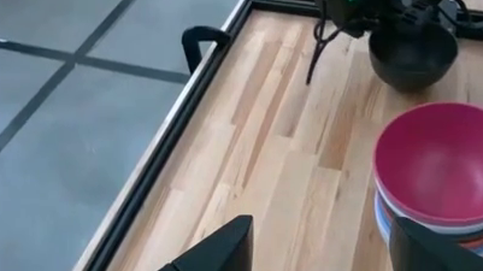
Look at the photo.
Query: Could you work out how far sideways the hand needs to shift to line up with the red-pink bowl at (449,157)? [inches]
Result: 7.0 inches right
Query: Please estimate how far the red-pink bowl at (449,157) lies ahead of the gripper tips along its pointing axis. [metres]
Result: 0.353 metres
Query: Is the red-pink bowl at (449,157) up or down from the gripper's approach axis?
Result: down
